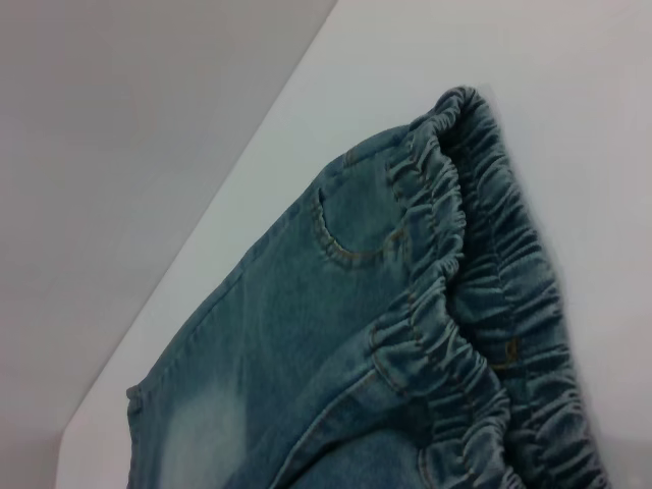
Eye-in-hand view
For my depth test, please say which of the point at (324, 292) and the point at (415, 242) is the farther object.
The point at (324, 292).
How long would a straight line from the stitched pocket at (351, 229) to the point at (149, 233) be?
31.5cm.
Tell me which of the stitched pocket at (351, 229) and the point at (149, 233) sits nearer to the lens.
The stitched pocket at (351, 229).
Tell me the distance between the camera and the point at (383, 347).
24.1cm.
i need the depth for the point at (584, 97)
22.9cm.
The point at (323, 434) or the point at (2, 269): which one is farther away from the camera?
The point at (2, 269).
